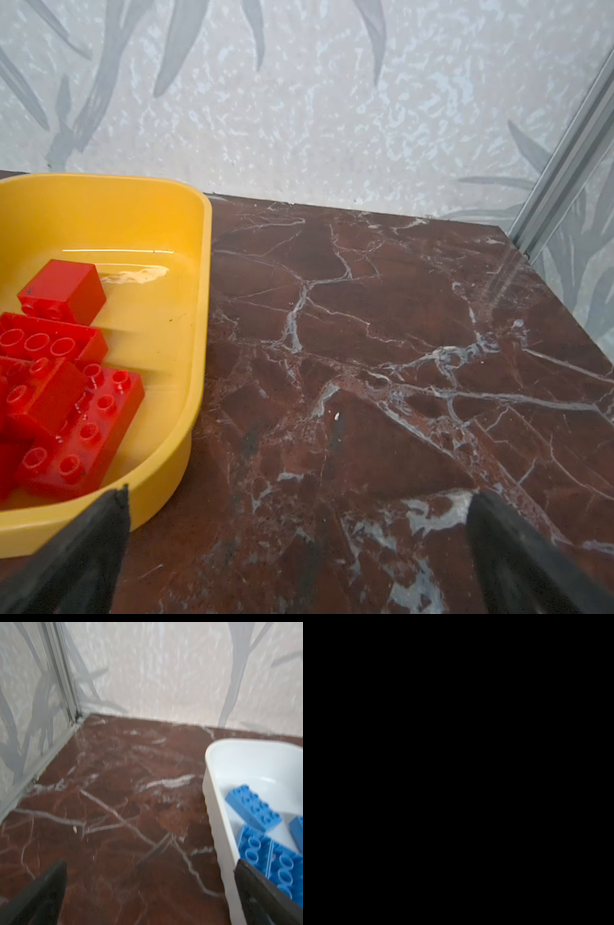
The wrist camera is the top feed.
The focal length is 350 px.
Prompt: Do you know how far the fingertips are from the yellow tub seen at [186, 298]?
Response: around 21 centimetres

